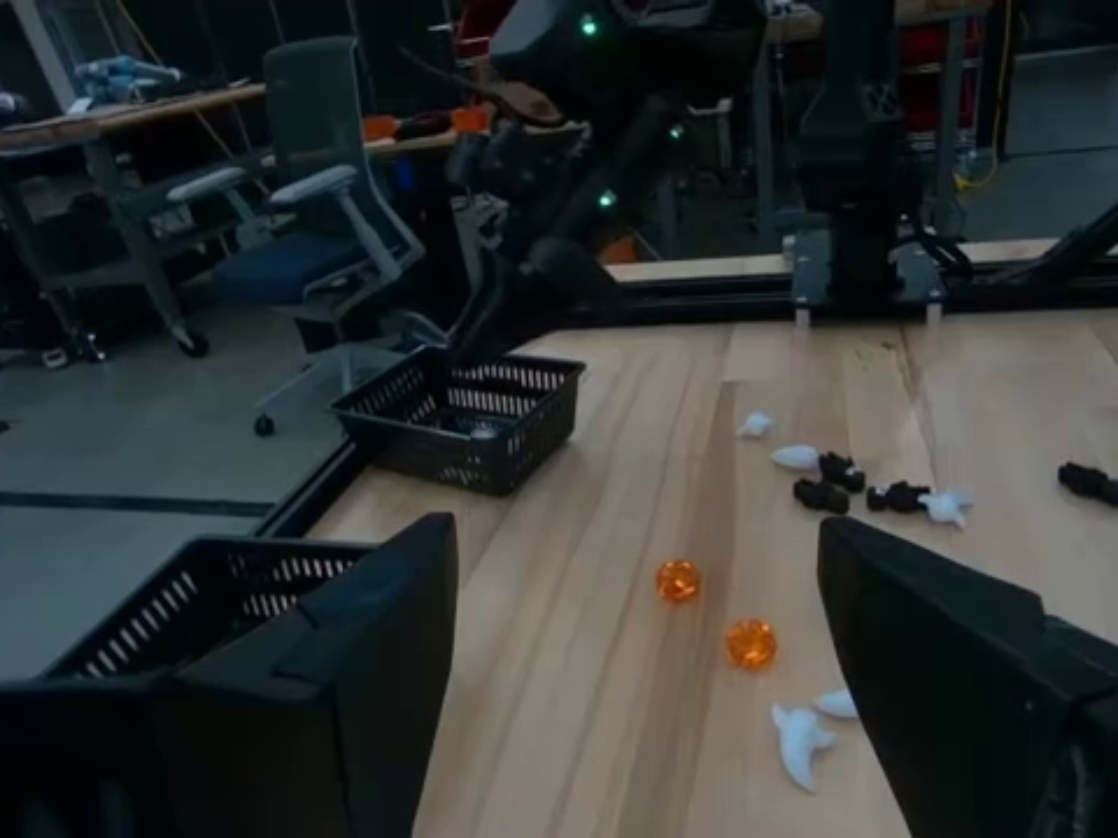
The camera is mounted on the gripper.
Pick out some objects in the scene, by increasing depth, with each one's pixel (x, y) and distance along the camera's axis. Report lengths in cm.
white plastic piece: [802, 734], 30.0 cm
orange faceted ball: [751, 643], 34.7 cm
orange faceted ball: [676, 580], 38.8 cm
white plastic piece: [946, 506], 40.9 cm
black plastic piece: [821, 496], 43.3 cm
black plastic piece: [835, 469], 45.2 cm
white plastic piece: [795, 457], 47.9 cm
black plastic basket: [487, 429], 57.2 cm
office chair: [343, 257], 232.9 cm

